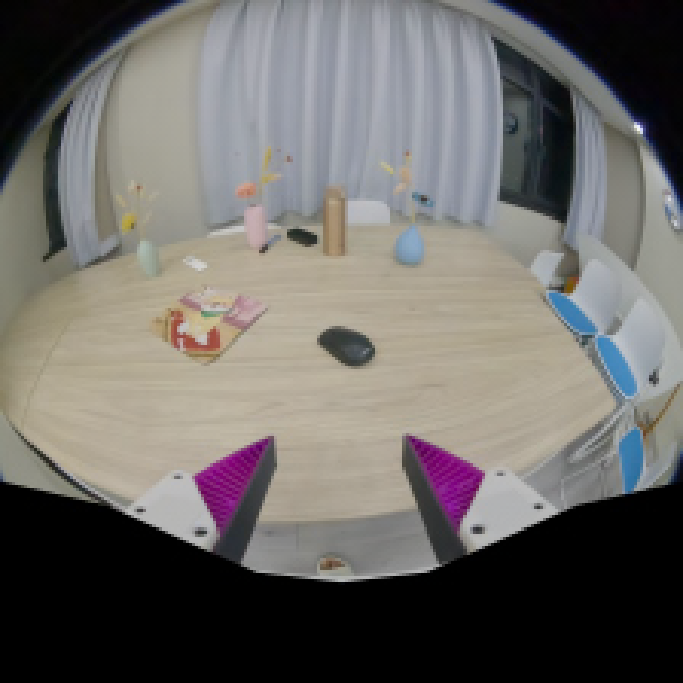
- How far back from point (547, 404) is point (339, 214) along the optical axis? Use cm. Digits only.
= 29.4
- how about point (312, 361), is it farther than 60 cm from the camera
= no
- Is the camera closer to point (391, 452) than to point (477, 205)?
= yes
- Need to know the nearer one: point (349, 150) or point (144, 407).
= point (144, 407)
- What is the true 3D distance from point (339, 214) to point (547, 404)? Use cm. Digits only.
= 69.4
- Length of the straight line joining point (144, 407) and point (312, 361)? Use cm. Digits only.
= 32.5
